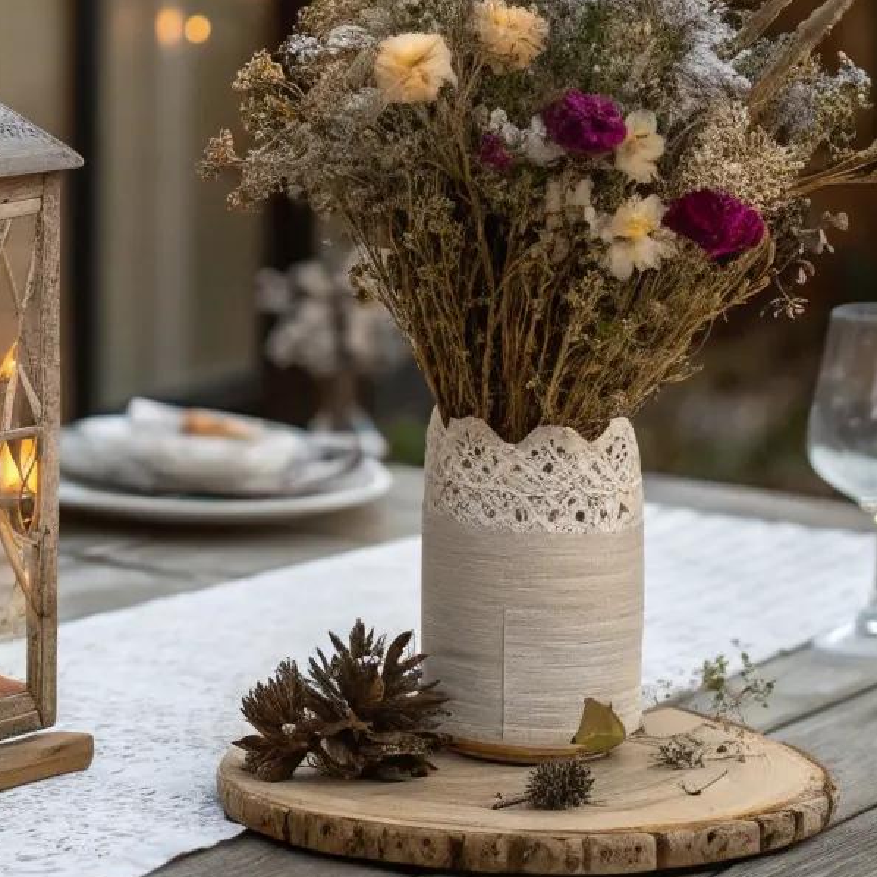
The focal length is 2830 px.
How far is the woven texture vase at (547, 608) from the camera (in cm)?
152.8
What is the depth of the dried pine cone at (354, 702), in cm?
152.0
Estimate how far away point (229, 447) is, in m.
2.27
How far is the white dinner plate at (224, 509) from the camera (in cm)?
219.9
